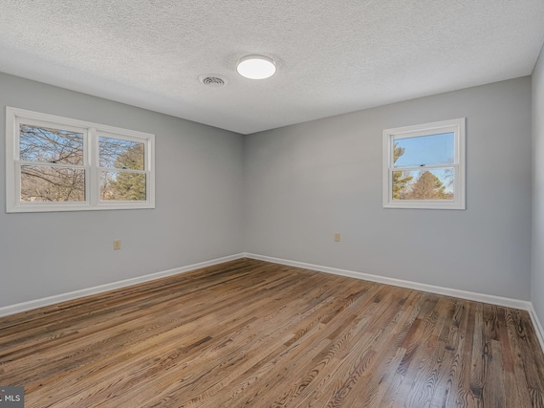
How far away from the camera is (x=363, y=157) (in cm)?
391

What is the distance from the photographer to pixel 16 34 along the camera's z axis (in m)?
2.02

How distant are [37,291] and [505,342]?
4.39m

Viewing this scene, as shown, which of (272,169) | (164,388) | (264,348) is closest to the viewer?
(164,388)

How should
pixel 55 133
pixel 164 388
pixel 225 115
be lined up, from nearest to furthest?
pixel 164 388 → pixel 55 133 → pixel 225 115

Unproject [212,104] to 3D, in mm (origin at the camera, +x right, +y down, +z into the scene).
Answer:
(-792, -1320, 3602)

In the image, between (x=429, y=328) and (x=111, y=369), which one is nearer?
(x=111, y=369)

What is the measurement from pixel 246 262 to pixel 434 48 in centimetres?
397

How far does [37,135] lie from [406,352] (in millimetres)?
4106

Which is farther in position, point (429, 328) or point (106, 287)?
point (106, 287)

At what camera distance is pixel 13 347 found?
81.4 inches

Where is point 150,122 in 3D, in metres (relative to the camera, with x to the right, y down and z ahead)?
(-1.73, -1.15, 3.82)

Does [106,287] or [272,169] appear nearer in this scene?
[106,287]

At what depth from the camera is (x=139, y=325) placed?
2.48m

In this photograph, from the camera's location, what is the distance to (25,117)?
108 inches

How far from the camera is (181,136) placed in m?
4.22

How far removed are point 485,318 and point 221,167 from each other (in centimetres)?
409

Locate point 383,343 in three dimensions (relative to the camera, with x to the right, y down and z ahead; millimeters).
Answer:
(900, 1128, 2239)

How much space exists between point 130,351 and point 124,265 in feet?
5.73

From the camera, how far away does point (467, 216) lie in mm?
3177

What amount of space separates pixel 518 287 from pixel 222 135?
4520 mm

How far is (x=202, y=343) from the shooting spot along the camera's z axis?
220 cm

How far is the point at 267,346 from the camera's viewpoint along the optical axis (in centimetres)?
217
